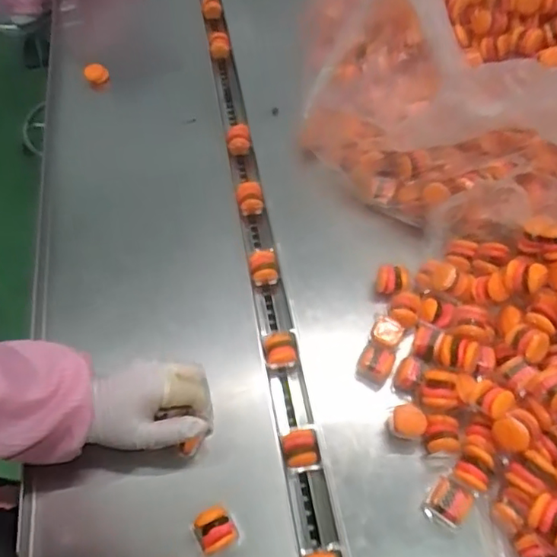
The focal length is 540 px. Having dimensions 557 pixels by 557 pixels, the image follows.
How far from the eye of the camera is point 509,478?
17.86 inches

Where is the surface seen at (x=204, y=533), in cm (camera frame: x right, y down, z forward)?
(-6.2, 21.2, 44.8)

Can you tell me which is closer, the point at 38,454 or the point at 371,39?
the point at 38,454

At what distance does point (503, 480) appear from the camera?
0.457 meters

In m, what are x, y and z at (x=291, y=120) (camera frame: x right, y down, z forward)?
(0.015, -0.205, 0.707)

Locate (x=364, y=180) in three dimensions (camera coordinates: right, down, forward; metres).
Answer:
(0.099, -0.113, 0.633)

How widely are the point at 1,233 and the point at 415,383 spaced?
1955 mm

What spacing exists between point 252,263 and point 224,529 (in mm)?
273

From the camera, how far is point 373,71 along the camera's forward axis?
2.085 ft

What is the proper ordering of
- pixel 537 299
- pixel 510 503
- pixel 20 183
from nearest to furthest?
1. pixel 510 503
2. pixel 537 299
3. pixel 20 183

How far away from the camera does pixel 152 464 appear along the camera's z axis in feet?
1.615

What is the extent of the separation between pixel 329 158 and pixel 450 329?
25.1 centimetres

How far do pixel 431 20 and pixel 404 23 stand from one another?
0.110 feet

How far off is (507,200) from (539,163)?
49 millimetres

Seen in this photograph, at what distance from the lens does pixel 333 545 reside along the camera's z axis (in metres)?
0.460

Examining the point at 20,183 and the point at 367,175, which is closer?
the point at 367,175

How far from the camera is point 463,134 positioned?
554mm

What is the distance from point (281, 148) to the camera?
70.4 cm

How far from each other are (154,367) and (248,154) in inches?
13.25

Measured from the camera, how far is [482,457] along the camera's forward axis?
18.48 inches

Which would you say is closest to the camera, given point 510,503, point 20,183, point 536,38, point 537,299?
point 510,503

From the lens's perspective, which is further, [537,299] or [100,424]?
[537,299]

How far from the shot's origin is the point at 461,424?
0.502 meters
